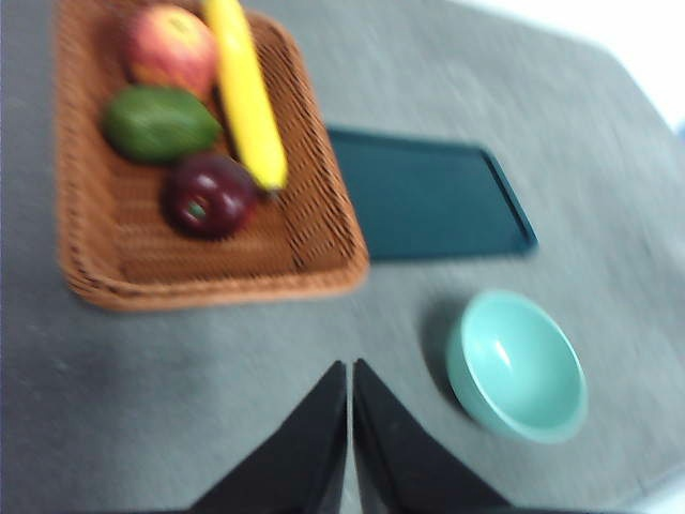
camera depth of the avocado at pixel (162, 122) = 34.4 centimeters
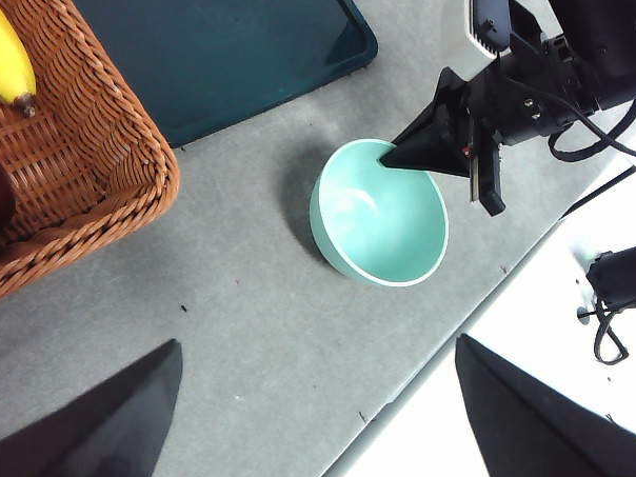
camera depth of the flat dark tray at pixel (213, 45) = 40.2 centimeters
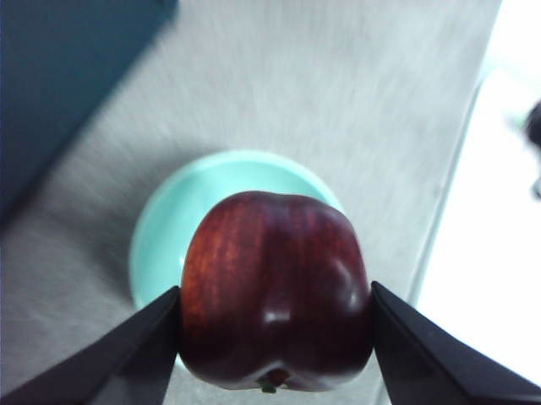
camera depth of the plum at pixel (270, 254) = 10.4 centimeters
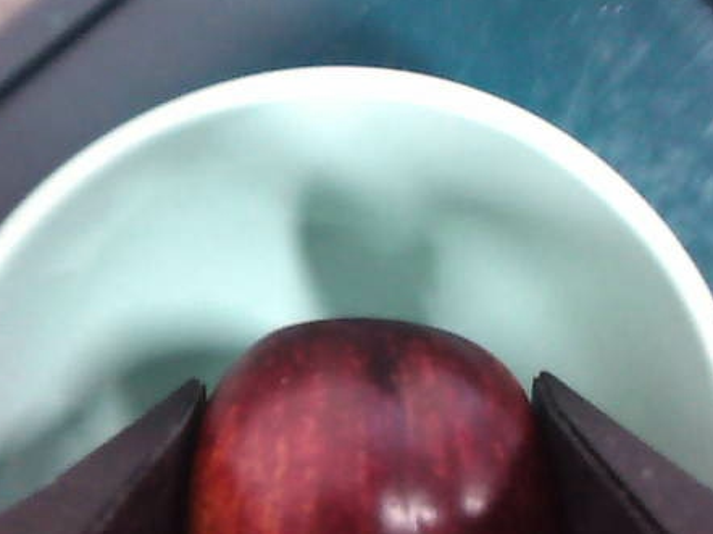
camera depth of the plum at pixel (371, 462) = 9.1 centimeters
